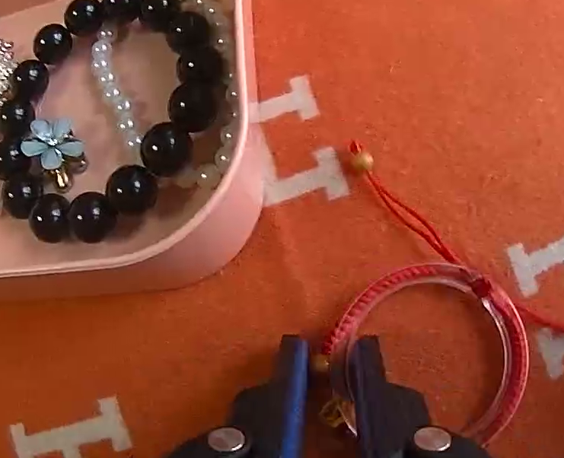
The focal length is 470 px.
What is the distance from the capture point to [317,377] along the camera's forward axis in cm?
12.7

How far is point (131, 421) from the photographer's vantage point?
12.7 centimetres

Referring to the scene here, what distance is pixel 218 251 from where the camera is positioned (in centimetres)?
12.0

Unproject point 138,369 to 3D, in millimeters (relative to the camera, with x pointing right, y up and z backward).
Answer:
(-43, -42, -131)

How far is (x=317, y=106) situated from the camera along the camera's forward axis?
147 millimetres

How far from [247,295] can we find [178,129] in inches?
2.02

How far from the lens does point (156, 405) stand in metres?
0.128

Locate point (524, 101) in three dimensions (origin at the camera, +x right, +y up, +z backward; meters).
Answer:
(0.084, 0.045, -0.144)

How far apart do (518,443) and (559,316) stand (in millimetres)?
42

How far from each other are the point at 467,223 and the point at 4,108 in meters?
0.161

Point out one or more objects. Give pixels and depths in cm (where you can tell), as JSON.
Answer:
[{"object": "pink tray", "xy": [222, 201], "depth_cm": 9.5}, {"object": "red bracelet", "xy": [439, 341]}]

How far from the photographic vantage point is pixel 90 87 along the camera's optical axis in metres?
0.153

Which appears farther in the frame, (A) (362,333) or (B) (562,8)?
(B) (562,8)

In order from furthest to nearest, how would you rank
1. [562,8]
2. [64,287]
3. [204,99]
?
1. [562,8]
2. [204,99]
3. [64,287]

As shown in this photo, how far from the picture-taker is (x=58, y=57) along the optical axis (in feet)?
0.491

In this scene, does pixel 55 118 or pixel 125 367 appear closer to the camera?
pixel 125 367

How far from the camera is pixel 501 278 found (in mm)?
130
